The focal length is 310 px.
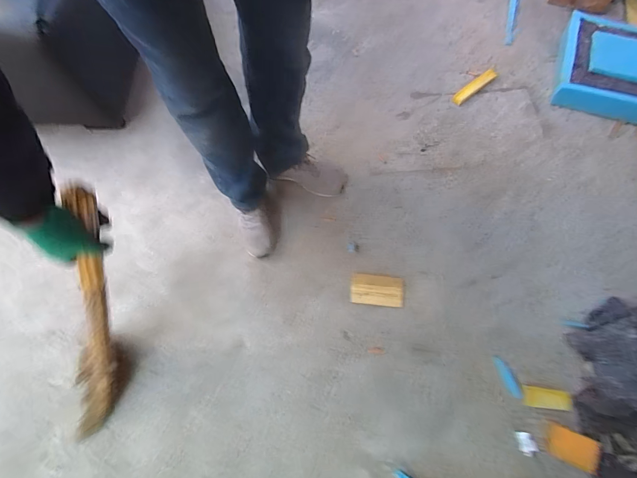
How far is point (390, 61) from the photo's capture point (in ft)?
3.944

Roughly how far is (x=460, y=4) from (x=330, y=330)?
1411mm

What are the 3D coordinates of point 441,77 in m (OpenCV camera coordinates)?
(0.456, -0.600, 1.165)

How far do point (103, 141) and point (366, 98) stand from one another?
3.001 ft

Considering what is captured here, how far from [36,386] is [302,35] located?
103.4 cm

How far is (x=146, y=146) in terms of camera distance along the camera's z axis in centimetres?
103.0

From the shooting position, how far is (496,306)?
2.778 feet

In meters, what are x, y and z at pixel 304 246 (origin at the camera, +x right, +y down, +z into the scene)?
(-0.041, 0.021, 0.932)

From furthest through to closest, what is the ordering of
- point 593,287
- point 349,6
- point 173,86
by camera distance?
point 349,6
point 593,287
point 173,86

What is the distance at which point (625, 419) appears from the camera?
651 millimetres

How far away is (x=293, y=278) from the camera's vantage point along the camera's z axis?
35.33 inches

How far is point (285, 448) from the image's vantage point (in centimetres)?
75.9

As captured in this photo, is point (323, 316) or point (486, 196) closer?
point (323, 316)

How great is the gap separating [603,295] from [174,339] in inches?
44.46

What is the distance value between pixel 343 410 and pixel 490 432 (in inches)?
13.55

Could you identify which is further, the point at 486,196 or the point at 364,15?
the point at 364,15

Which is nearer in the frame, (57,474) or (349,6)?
(57,474)

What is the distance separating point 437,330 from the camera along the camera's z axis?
2.737 ft

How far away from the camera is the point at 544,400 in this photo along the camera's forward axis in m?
0.710

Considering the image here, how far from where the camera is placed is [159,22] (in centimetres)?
41.6

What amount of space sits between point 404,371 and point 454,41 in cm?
123.2

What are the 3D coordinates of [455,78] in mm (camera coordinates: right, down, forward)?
(504, -589, 1155)

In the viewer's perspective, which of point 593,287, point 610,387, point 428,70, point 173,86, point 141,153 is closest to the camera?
point 173,86
